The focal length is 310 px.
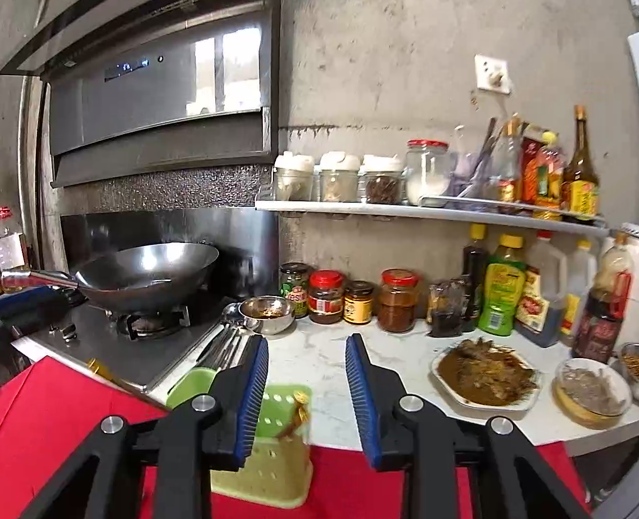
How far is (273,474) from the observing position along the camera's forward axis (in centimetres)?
25.2

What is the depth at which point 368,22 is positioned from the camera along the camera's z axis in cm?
57.1

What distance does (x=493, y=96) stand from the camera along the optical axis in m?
0.568

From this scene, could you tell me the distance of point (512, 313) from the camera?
62.6 centimetres

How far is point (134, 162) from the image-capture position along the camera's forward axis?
740 millimetres

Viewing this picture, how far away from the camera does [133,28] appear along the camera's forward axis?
542 millimetres

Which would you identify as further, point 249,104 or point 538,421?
point 249,104

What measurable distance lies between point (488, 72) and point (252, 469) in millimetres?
853

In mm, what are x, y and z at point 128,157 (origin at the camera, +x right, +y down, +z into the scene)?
(-550, -303, 740)

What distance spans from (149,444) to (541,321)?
76.2 cm

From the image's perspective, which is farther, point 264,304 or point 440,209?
point 264,304

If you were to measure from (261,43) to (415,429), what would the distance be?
2.470 ft

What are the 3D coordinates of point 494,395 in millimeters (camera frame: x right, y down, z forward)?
(291, 219, 413)

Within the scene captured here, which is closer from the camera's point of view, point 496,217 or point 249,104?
point 496,217

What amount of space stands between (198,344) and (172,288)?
138mm

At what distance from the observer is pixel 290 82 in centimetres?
64.9

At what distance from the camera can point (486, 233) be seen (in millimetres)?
635
